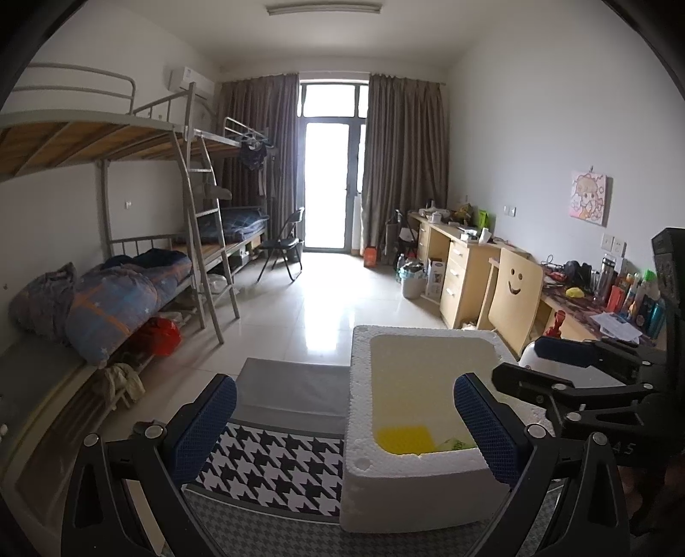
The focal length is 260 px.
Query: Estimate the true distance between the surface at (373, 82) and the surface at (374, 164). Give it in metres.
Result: 1.274 m
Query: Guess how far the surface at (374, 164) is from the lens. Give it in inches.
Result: 128.2 in
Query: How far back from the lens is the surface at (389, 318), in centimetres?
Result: 222.3 cm
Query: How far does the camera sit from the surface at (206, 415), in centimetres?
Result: 7.8 cm
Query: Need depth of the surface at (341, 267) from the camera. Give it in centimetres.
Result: 332.1 cm
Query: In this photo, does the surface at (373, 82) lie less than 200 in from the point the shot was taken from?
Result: yep
